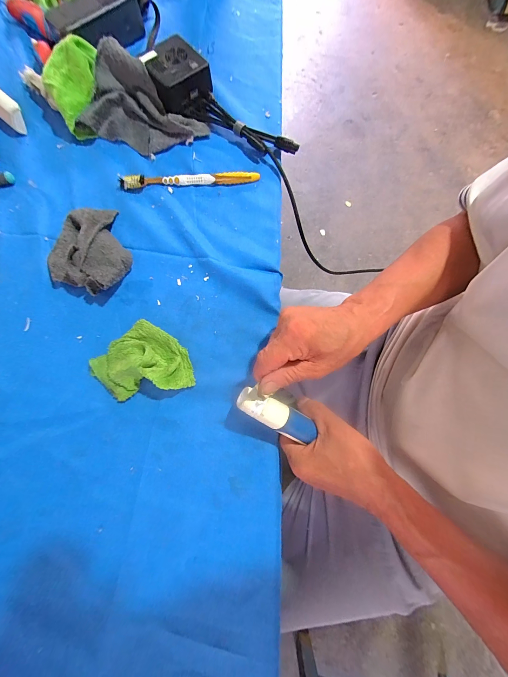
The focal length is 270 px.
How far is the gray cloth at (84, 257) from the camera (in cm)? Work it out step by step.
Edges: (90, 208), (90, 295)
Physical span across the line of sight ≈ 10.6 cm
Apparent span = 295 - 208 = 87 px
Depth = focal length × physical span / apparent span = 270 × 10.6 / 87 = 32.9 cm
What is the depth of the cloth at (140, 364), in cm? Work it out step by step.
Edges: (111, 395), (178, 341)
Physical span across the line of sight ≈ 9.6 cm
Apparent span = √((178 - 111)² + (395 - 341)²) = 86 px
Depth = focal length × physical span / apparent span = 270 × 9.6 / 86 = 30.1 cm
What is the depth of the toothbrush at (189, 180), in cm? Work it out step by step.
Edges: (120, 184), (259, 178)
Physical span across the line of sight ≈ 19.1 cm
Apparent span = √((259 - 120)² + (184 - 178)²) = 139 px
Depth = focal length × physical span / apparent span = 270 × 19.1 / 139 = 37.1 cm
